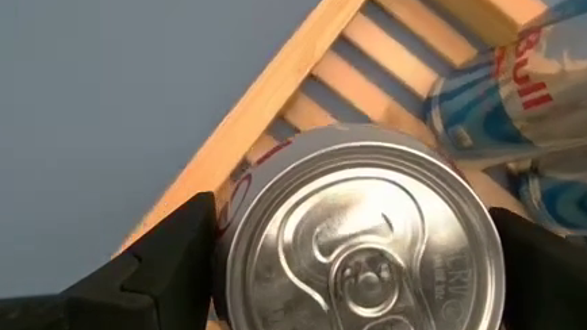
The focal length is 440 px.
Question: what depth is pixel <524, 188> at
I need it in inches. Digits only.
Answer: 8.3

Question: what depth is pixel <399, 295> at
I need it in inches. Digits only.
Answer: 4.1

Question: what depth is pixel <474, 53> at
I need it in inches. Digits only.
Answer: 9.1

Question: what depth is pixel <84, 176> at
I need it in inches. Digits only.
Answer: 8.0

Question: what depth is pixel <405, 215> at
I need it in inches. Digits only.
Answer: 4.1

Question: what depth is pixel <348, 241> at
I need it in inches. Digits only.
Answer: 4.1

